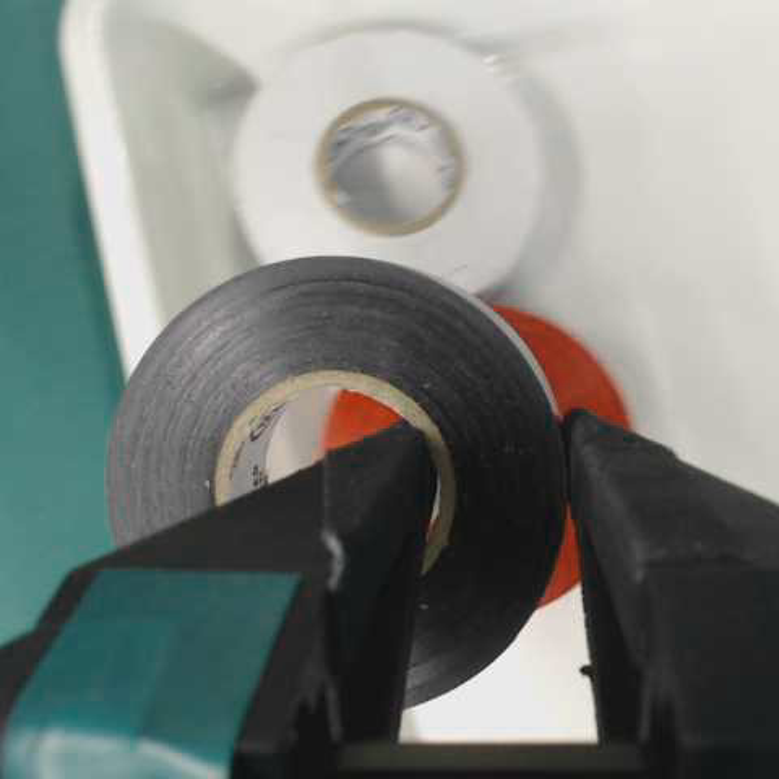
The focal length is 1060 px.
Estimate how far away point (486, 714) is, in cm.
25.0
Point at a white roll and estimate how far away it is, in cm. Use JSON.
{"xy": [383, 146], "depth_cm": 27.9}
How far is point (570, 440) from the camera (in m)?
0.141
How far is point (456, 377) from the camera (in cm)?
14.4
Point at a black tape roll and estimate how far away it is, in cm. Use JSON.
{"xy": [297, 317], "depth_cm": 14.5}
